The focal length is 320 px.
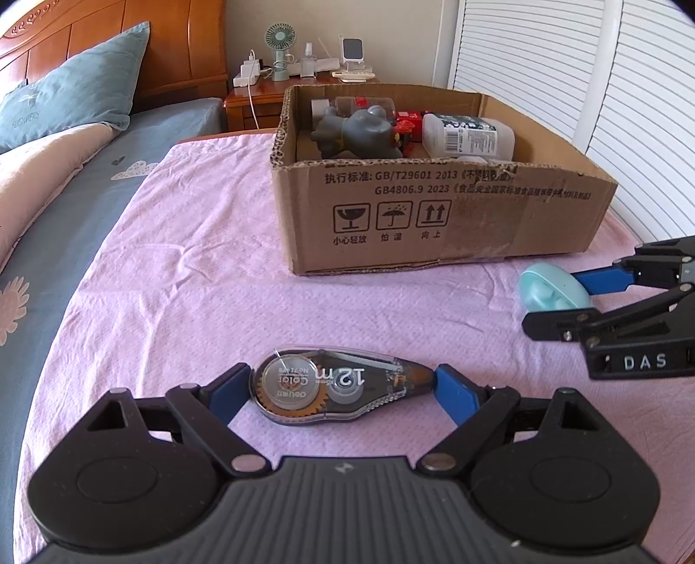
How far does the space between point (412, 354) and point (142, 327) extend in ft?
0.524

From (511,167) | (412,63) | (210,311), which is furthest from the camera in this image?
(412,63)

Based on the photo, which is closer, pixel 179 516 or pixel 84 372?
pixel 179 516

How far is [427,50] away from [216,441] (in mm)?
1375

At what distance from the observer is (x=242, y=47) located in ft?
2.828

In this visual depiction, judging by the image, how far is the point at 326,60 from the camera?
91.6 cm

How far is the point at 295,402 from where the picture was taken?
0.133m

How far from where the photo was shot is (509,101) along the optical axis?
724 millimetres

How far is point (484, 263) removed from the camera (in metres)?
0.213

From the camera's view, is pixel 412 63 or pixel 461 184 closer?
pixel 461 184

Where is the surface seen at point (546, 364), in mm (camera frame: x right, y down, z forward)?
(119, 43, 159)

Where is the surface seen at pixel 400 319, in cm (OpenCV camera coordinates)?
(3.3, 1.6, 18.1)

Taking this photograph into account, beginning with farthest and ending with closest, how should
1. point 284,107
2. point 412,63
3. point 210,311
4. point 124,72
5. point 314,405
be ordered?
point 412,63 → point 124,72 → point 284,107 → point 210,311 → point 314,405

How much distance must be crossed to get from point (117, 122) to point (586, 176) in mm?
958

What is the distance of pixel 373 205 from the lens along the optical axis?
167mm

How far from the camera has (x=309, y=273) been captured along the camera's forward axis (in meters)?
0.198

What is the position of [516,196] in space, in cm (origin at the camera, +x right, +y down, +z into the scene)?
(10.6, -5.8, 17.1)

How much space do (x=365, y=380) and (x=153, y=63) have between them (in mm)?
1136

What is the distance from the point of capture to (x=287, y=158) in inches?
6.77

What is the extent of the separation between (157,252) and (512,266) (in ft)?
0.861

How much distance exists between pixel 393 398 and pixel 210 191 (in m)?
0.241

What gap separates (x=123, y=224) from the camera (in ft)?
0.784

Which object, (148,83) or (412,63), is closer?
(148,83)
